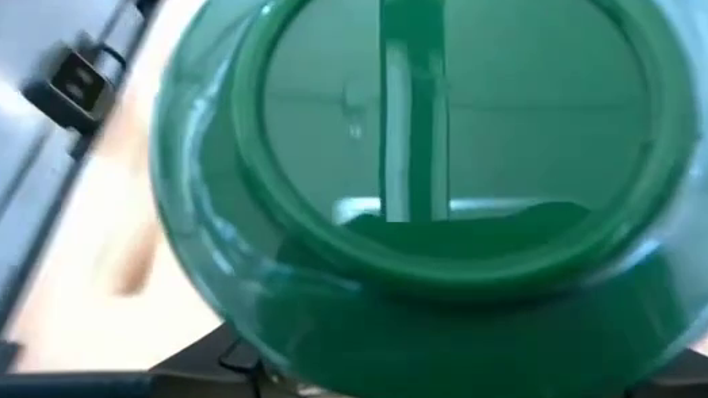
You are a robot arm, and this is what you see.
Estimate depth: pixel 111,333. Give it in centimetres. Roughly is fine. 23
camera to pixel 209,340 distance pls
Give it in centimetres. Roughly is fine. 7
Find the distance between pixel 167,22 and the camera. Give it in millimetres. 418
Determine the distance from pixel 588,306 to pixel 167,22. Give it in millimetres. 452
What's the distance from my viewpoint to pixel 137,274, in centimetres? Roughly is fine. 25
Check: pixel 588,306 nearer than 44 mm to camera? no
